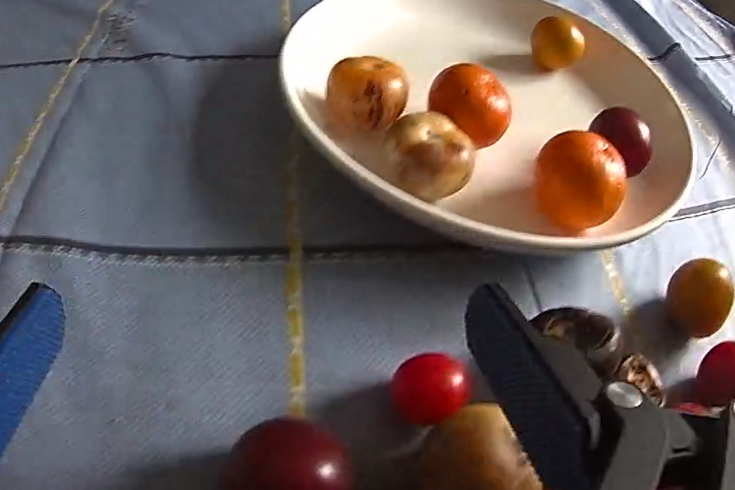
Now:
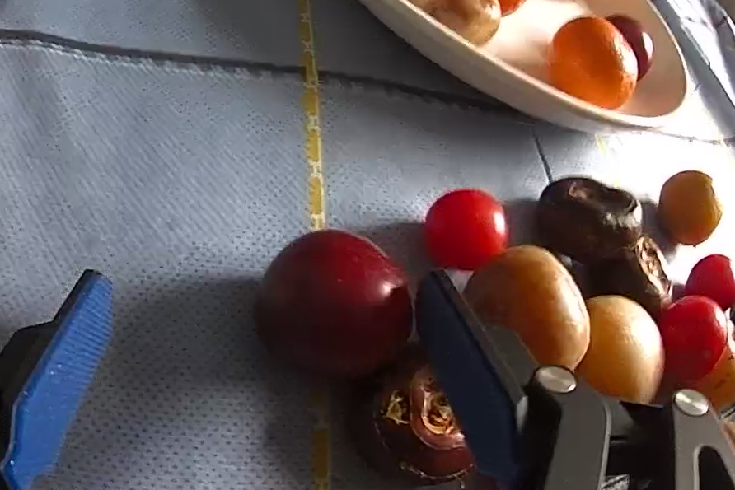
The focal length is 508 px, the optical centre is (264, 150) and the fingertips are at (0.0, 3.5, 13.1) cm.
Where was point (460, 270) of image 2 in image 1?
[422, 427]
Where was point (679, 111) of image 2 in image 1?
[686, 194]
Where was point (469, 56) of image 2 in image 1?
[435, 219]
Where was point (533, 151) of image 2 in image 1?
[522, 283]
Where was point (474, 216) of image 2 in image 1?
[433, 379]
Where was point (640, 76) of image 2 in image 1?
[636, 172]
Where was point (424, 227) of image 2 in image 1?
[391, 391]
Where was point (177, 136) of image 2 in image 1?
[176, 326]
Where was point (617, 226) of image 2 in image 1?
[588, 361]
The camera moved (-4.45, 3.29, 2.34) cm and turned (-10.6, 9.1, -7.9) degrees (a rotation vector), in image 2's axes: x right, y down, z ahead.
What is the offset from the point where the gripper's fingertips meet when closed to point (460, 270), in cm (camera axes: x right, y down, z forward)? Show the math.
Same point in image 1: (422, 427)
Lens distortion: noticeable, but triangulation still works here
Corrected for the turn = (422, 427) rotated by (10.6, -9.1, 7.9) degrees = (299, 321)
Parallax in x = 299 − 460 = -161 px
Pixels from centre = 299 − 264 = 35 px
Depth = (focal length × move right − pixels from centre × move ahead) / parallax = (508 × (-4.45) − 35 × 2.34) / (-161) = (-2260.6 − 81.9) / (-161) = -2342.5 / (-161) = 14.5 cm
Right of the camera ≈ 6.0 cm
Down from the camera ≈ 3.7 cm
From the fingertips = (right, down, depth) − fingertips = (6.0, 3.7, 14.5) − (0.0, 3.5, 13.1) = (6.0, 0.2, 1.4) cm
Is that point where the fingertips would close? no
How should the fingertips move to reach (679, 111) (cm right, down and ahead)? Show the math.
Same point in image 1: (686, 194)
Lens distortion: too large to triangulate
Depth ≈ 19.1 cm
Right of the camera ≈ 20.8 cm
Down from the camera ≈ -2.0 cm
From the fingertips = (right, down, depth) − fingertips = (20.8, -2.0, 19.1) − (0.0, 3.5, 13.1) = (20.8, -5.5, 6.0) cm
Is that point where the fingertips would close? no
